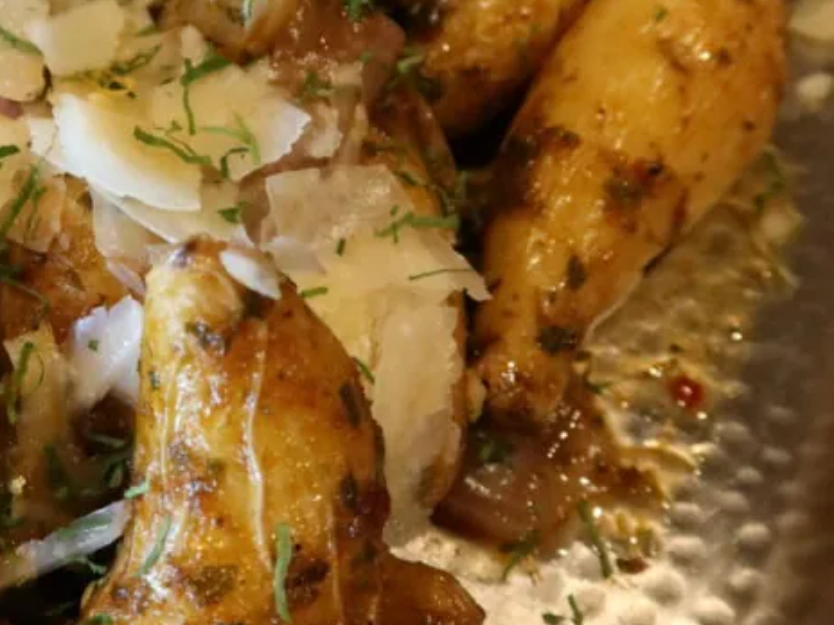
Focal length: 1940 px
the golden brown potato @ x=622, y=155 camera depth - 0.239 meters.
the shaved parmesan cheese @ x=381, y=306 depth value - 0.215 meters.
